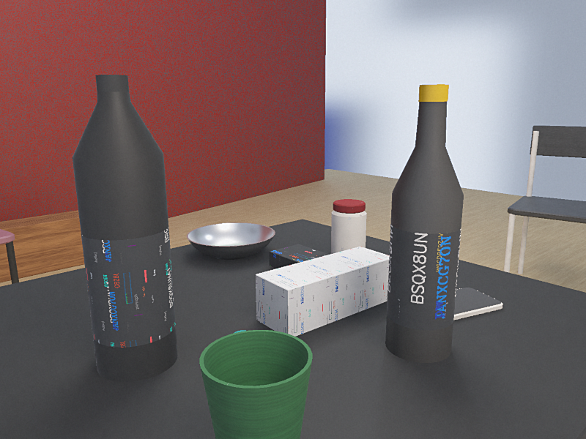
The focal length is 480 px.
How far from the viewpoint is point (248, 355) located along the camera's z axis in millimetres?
409

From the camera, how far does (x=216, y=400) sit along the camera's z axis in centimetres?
34.5

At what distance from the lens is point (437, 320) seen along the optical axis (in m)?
0.527

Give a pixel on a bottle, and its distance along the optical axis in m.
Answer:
(425, 241), 0.505 m

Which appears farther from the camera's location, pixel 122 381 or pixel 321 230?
pixel 321 230

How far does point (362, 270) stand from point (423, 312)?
14.3 cm

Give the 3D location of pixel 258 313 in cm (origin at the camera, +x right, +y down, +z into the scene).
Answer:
(-4.6, 12.5, 64.0)

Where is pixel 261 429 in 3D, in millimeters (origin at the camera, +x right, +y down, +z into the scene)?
(-23, 149, 342)

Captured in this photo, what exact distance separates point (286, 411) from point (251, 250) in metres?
0.529

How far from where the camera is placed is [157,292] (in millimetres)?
501

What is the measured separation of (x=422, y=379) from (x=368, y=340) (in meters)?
0.095

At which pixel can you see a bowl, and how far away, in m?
(231,238), 0.981 m

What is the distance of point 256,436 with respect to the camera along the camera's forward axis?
0.344m

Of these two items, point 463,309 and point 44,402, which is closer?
point 44,402

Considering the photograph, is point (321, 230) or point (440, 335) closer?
point (440, 335)

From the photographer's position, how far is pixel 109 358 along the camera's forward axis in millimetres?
502

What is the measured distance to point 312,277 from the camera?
2.023 feet

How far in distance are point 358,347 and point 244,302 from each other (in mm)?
200

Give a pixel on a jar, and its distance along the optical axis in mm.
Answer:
(348,224), 839 mm

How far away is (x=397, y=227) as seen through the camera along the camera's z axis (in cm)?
52.4

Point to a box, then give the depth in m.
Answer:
[321, 290], 0.613 m
